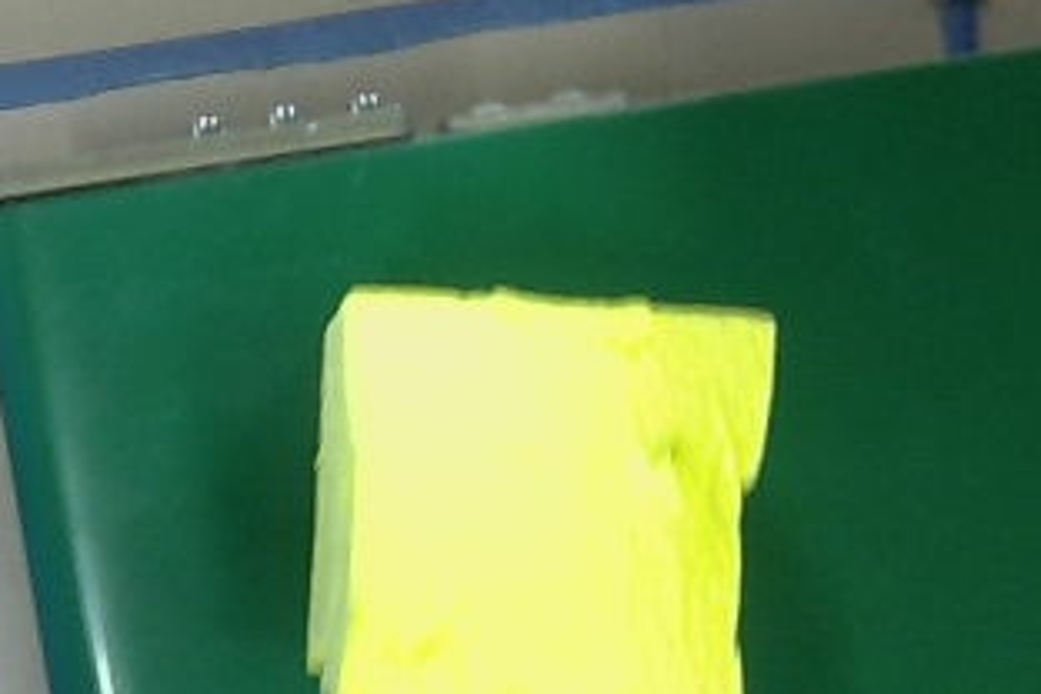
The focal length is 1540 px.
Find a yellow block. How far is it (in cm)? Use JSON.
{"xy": [538, 462], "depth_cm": 24.4}
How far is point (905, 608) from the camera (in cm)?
27.1
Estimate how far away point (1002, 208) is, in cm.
27.1
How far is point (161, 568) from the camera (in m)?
0.267
